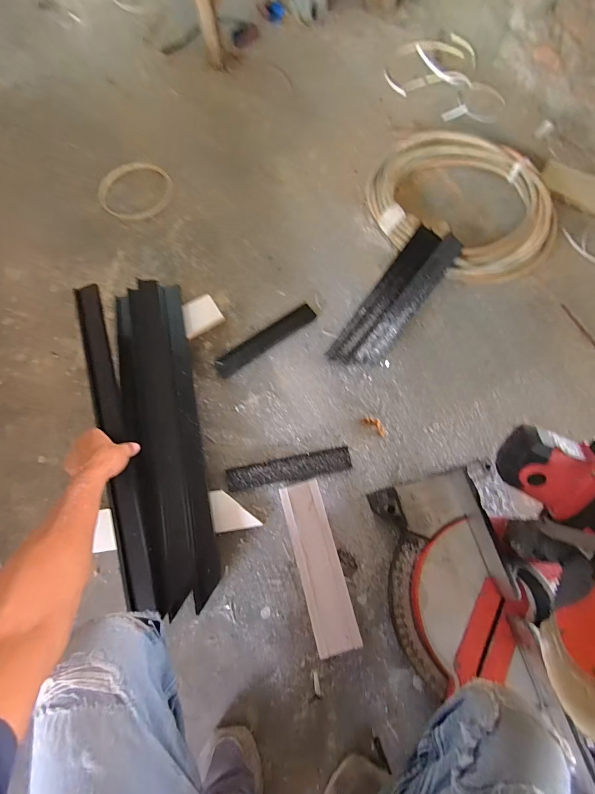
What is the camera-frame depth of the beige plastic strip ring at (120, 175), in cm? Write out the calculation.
Edges: (97, 190), (173, 190)
Actual size across the line of sight ≈ 20.6 cm
Size in the image = 173 - 97 = 76 px
Focal length ≈ 360 px
Distance = focal length × actual size / size in the image = 360 × 20.6 / 76 = 97.6 cm
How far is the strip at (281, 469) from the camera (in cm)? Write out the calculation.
Edges: (226, 483), (350, 458)
Actual size across the line of sight ≈ 25.6 cm
Size in the image = √((350 - 226)² + (483 - 458)²) = 126 px
Distance = focal length × actual size / size in the image = 360 × 25.6 / 126 = 73.1 cm
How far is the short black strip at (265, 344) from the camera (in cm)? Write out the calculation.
Edges: (217, 372), (312, 308)
Actual size across the line of sight ≈ 25.9 cm
Size in the image = √((312 - 217)² + (372 - 308)²) = 115 px
Distance = focal length × actual size / size in the image = 360 × 25.9 / 115 = 81.1 cm
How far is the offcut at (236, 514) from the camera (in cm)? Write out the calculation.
Edges: (212, 522), (262, 522)
Actual size across the line of sight ≈ 9.7 cm
Size in the image = 262 - 212 = 50 px
Distance = focal length × actual size / size in the image = 360 × 9.7 / 50 = 69.8 cm
